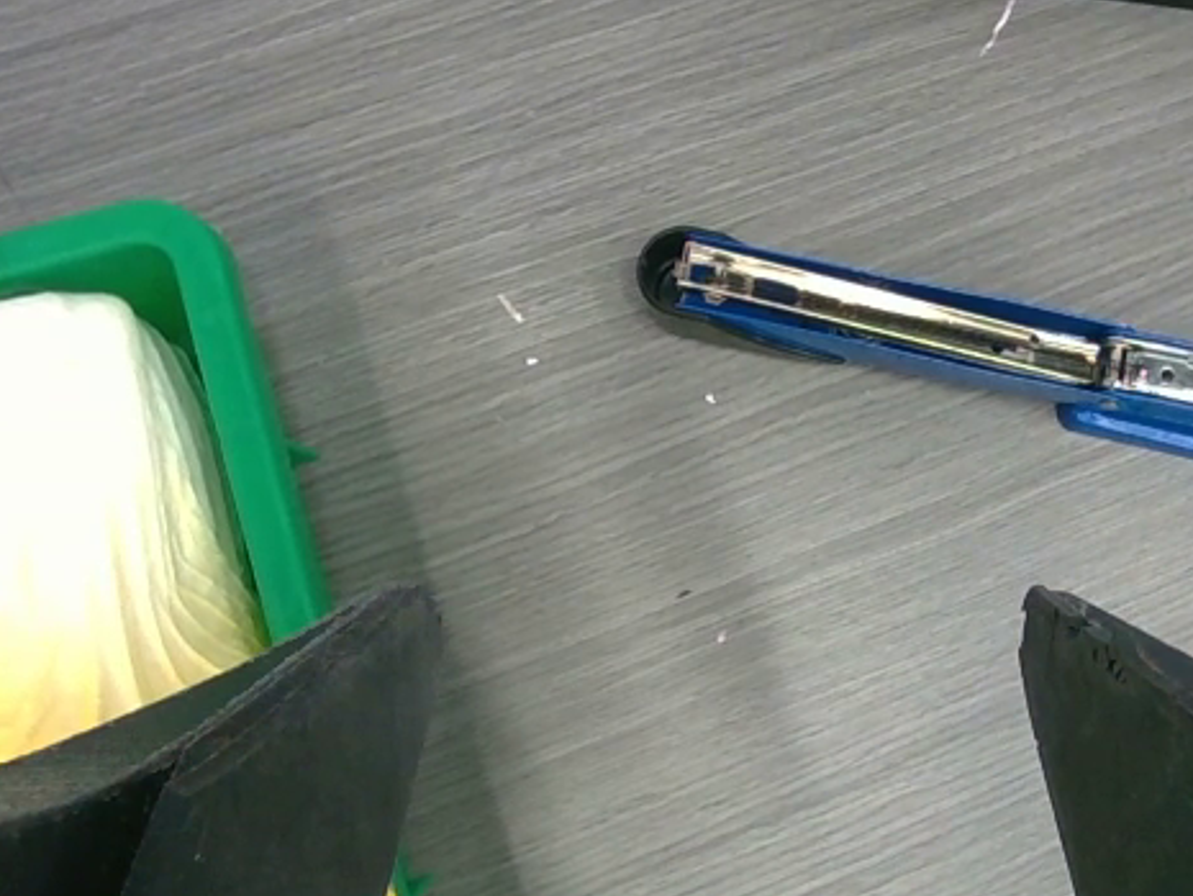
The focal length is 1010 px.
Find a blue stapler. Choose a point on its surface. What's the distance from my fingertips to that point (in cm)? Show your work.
Where the fingertips would meet: at (726, 611), depth ≈ 14.9 cm
Blue stapler: at (1189, 399), depth ≈ 29.7 cm
Forward = object depth - fingertip depth = 29.7 - 14.9 = 14.8 cm
Right of the fingertips ≈ 13.4 cm
Down from the fingertips ≈ -4.4 cm
Straight-line distance = √(forward² + right² + down²) = √(14.8² + 13.4² + (-4.4)²) = 20.4 cm
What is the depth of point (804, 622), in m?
0.31
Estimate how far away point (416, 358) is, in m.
0.30
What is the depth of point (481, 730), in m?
0.29
